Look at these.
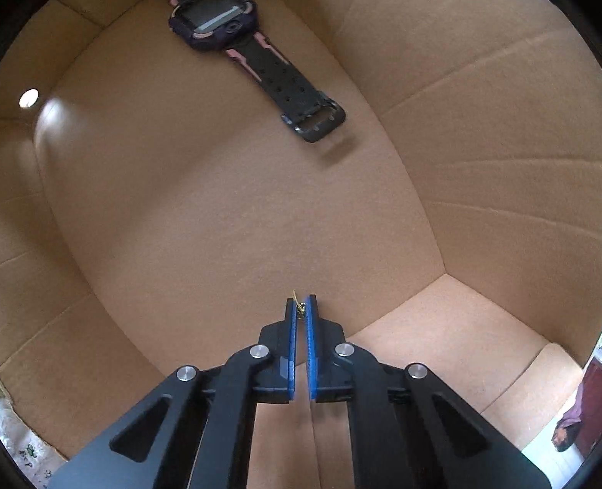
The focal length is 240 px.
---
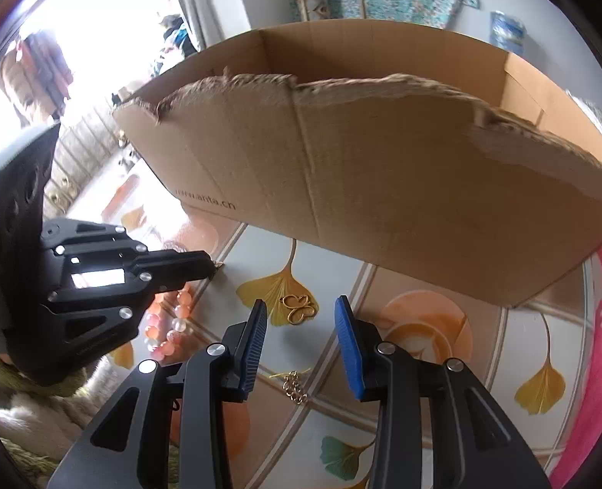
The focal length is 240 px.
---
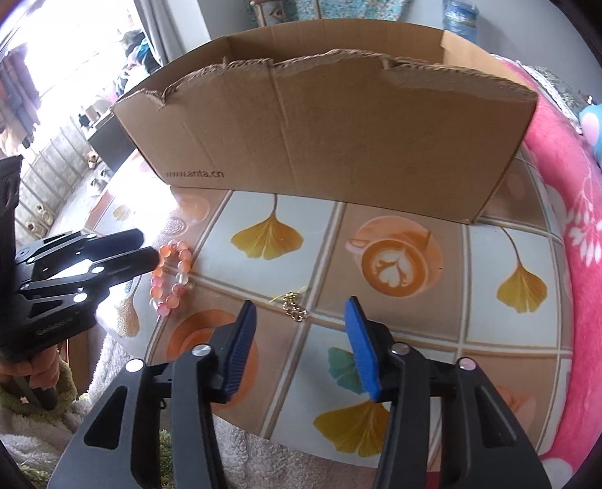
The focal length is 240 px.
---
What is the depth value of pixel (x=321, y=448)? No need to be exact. ~9 cm
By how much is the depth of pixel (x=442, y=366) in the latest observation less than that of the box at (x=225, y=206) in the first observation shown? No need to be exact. 5 cm
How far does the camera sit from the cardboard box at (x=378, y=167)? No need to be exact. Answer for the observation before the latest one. ~8 cm
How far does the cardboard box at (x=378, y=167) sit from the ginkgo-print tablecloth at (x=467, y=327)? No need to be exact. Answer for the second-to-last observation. ~11 cm
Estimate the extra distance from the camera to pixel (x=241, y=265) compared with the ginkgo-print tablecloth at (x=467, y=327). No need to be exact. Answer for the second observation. ~5 cm
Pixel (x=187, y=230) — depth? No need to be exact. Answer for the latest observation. ~19 cm
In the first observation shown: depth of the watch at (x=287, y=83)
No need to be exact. ~10 cm
